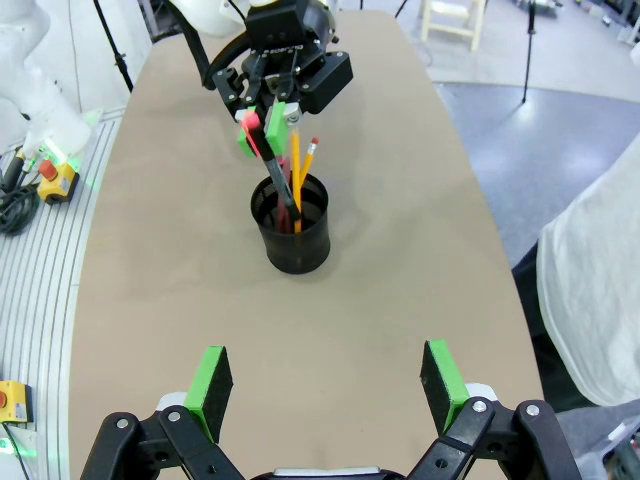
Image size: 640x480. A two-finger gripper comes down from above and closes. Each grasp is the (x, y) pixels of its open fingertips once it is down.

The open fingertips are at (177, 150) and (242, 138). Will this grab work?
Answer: No

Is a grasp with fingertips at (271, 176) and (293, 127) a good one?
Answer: Yes

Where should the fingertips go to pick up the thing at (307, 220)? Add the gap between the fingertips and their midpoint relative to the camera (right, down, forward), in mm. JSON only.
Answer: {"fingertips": [[231, 148], [301, 134]], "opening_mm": 57, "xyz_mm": [-43, -87, 281]}

